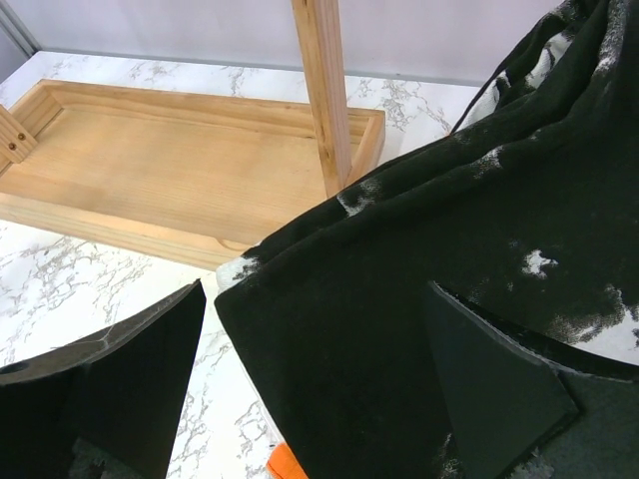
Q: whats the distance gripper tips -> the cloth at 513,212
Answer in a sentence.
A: Measured at the fingertips, my distance to the cloth at 513,212 is 11.0 centimeters.
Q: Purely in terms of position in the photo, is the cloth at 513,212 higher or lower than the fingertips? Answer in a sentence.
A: In the photo, the cloth at 513,212 appears higher than the fingertips.
